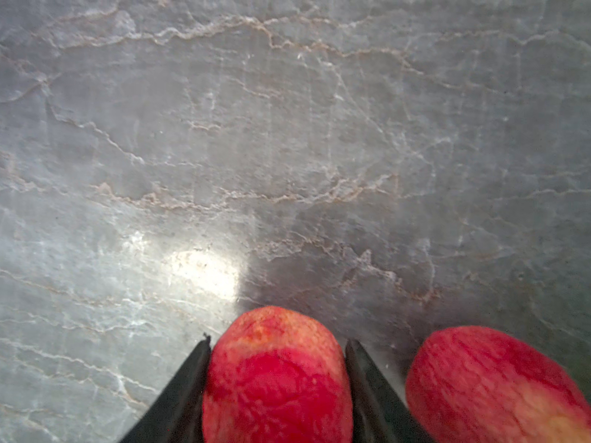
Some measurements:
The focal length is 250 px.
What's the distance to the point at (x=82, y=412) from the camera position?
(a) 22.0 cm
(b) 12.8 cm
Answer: (b) 12.8 cm
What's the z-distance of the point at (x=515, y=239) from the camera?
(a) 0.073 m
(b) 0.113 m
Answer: (b) 0.113 m
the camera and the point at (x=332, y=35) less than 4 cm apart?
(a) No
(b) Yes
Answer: (a) No
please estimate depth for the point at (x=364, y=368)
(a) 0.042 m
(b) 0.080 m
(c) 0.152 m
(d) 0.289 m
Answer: (b) 0.080 m
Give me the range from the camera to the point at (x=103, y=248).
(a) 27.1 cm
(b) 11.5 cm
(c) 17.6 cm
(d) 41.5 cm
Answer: (b) 11.5 cm
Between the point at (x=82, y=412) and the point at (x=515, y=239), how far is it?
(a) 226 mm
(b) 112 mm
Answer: (a) 226 mm
